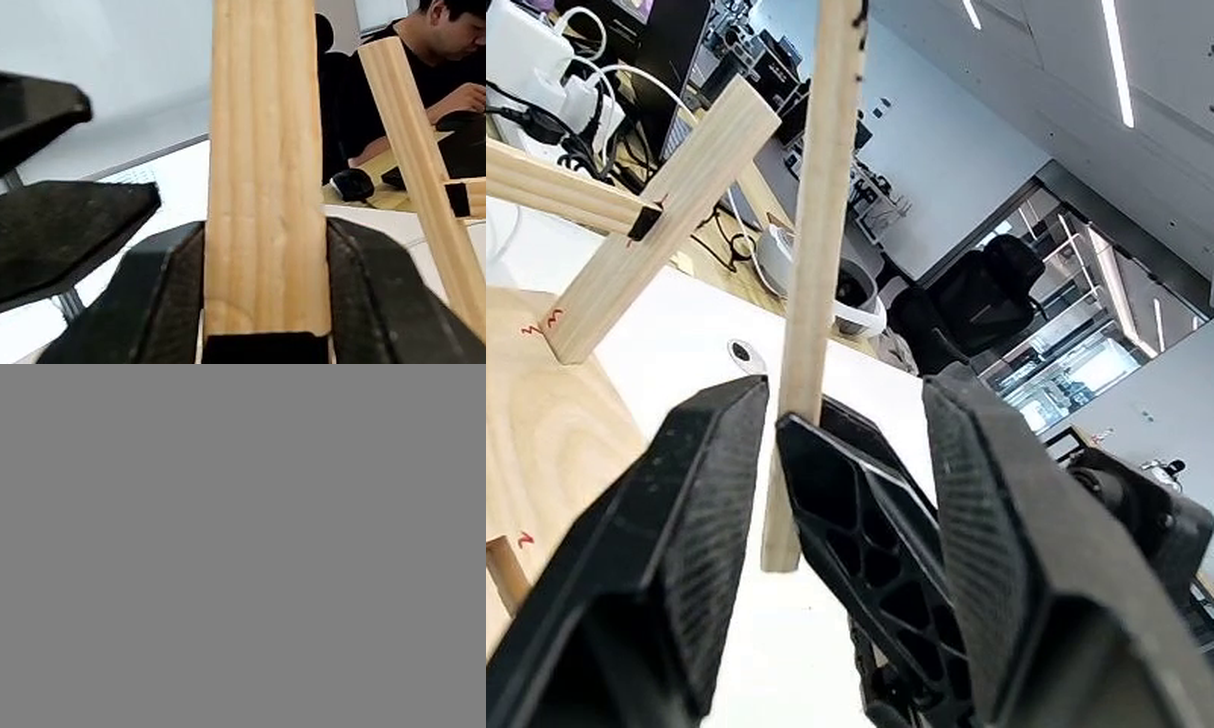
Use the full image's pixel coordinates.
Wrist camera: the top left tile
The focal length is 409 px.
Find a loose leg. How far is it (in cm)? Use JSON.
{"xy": [262, 100], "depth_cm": 10.6}
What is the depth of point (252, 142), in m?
0.103
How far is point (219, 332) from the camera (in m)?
0.090
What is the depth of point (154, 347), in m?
0.060
